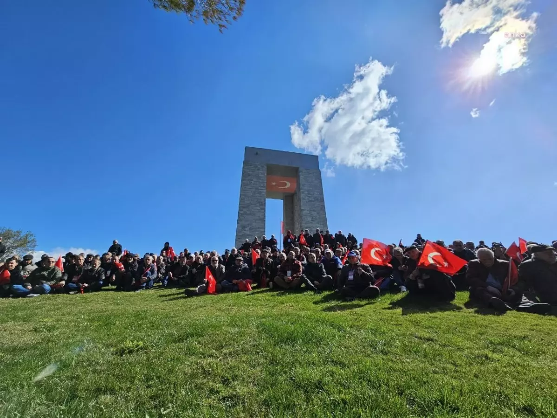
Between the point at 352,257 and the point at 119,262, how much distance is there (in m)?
9.05

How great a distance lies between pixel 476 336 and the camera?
3.57 meters

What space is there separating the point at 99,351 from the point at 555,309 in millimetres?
7329

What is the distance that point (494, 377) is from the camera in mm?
2455

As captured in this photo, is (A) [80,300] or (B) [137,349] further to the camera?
(A) [80,300]

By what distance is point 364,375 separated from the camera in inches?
99.7

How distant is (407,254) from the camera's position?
24.0 feet

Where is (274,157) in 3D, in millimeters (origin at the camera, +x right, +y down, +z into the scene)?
(-371, -4821, 25703)

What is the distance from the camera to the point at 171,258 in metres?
14.1

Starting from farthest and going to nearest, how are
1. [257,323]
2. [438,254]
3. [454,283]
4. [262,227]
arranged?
[262,227] > [454,283] > [438,254] > [257,323]

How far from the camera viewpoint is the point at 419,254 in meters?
6.98

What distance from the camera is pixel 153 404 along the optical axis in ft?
7.18

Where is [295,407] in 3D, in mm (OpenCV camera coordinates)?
(134, 1523, 2104)

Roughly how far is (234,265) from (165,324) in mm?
4853

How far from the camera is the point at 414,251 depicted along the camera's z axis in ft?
22.5

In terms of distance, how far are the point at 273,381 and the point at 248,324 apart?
1787 millimetres

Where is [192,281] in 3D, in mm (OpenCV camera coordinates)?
(-3266, 2771, 10430)

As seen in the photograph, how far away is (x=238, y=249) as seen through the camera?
766 inches

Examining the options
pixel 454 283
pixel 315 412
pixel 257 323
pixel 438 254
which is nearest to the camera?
pixel 315 412

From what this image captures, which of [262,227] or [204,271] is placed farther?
[262,227]

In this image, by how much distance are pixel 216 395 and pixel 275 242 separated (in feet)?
45.0

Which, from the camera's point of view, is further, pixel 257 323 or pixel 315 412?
pixel 257 323

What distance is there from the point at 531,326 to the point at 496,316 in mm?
629
